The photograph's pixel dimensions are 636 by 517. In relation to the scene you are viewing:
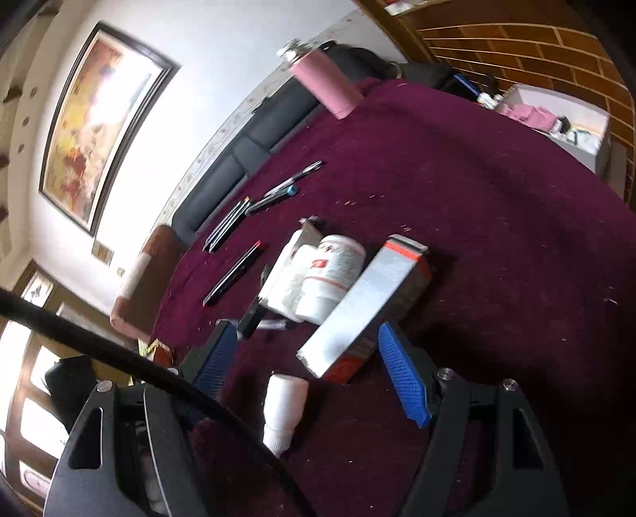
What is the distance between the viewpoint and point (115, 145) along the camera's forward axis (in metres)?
1.352

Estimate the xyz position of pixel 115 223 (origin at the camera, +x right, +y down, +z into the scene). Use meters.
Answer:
(-1.840, -0.368, 1.818)

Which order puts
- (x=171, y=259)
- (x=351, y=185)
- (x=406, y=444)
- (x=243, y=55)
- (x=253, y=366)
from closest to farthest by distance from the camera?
(x=406, y=444) < (x=253, y=366) < (x=351, y=185) < (x=243, y=55) < (x=171, y=259)

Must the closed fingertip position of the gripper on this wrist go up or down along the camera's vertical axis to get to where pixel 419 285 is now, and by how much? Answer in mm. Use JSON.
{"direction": "up", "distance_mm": 22}

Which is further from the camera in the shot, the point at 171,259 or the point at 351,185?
the point at 171,259

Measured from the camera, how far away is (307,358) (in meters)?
0.142

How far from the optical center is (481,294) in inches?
4.26

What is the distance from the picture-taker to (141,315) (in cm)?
131.7

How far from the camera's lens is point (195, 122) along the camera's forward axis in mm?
1408

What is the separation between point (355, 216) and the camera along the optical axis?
0.753ft

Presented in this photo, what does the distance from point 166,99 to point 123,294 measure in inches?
54.36

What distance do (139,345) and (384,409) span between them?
3125 mm

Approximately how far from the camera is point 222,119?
1424 mm

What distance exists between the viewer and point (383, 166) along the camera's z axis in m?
0.239

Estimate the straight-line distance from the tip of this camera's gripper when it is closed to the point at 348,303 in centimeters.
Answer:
3.1

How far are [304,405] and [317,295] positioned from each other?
0.081m

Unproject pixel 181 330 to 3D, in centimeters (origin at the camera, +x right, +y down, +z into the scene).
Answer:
(-25.7, 14.2, 44.7)

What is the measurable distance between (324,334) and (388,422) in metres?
0.067

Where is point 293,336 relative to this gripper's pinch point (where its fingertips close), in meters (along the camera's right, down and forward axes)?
(-0.011, 0.028, 0.074)

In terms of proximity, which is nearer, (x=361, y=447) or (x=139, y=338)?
(x=361, y=447)

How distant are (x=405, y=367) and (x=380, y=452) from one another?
6.6 centimetres

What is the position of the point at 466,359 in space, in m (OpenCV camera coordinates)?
(0.082, 0.050, 0.098)

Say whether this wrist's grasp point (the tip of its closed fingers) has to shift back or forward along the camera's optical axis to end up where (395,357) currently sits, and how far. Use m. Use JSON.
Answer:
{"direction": "back", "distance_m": 0.036}

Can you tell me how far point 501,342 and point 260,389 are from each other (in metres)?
0.189

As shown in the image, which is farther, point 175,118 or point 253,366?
point 175,118

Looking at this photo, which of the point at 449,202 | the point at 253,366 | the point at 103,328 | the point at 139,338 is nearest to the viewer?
the point at 449,202

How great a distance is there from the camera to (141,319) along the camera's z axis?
4.275 feet
